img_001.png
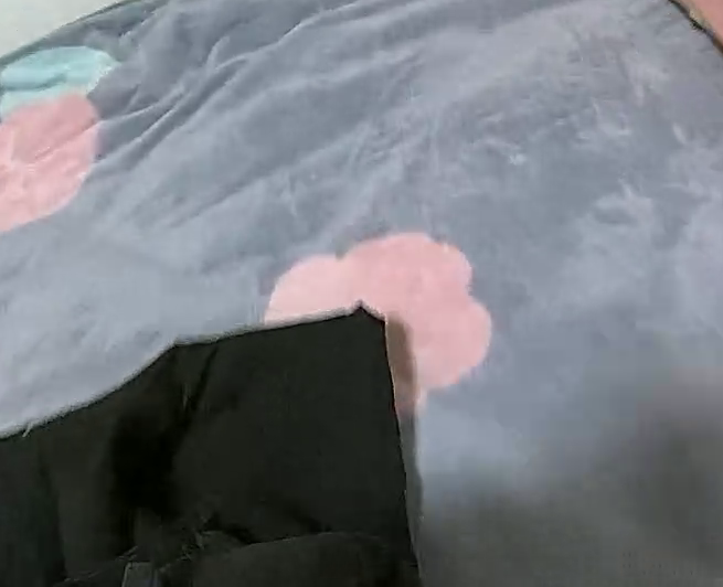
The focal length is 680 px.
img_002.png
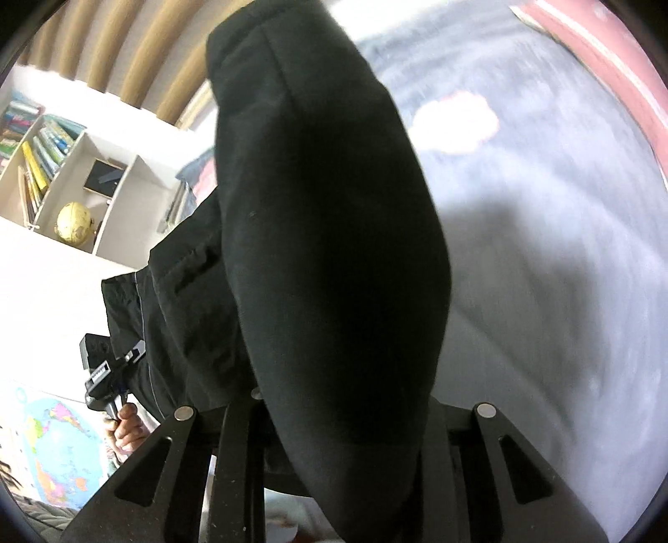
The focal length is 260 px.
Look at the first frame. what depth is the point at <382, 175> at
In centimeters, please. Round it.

48 centimetres

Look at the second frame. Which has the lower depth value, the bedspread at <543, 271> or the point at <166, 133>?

the bedspread at <543, 271>

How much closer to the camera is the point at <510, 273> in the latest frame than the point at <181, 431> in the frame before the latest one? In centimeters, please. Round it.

13 centimetres

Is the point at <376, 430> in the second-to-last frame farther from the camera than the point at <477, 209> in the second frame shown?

yes

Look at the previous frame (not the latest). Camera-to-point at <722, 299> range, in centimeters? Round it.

36 centimetres

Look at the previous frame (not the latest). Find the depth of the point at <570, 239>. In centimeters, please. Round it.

41 centimetres

